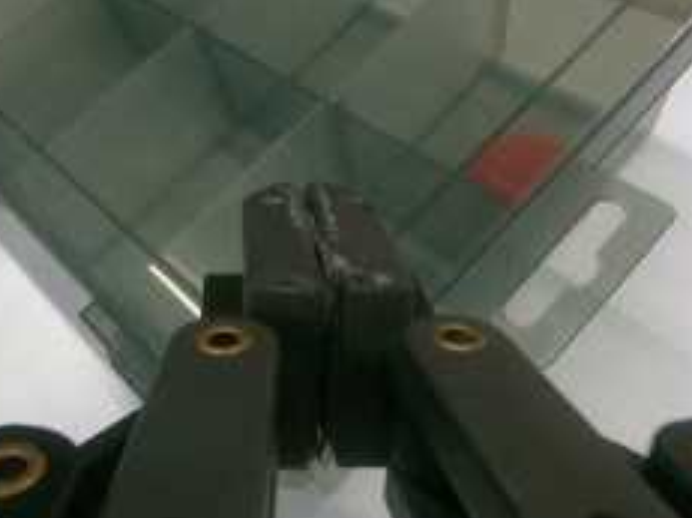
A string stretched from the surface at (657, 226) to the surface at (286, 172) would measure 7.4 centimeters.
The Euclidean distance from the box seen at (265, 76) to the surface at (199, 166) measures 4.6 centimeters.
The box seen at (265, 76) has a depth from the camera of 15.9 centimeters.
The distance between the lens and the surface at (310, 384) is 7.9 centimeters.
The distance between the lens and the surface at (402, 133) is 17.9 centimeters.
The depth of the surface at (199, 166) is 19.4 centimeters.
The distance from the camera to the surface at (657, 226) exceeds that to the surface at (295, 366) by 5.0 centimeters.
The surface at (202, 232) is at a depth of 12.8 centimeters.
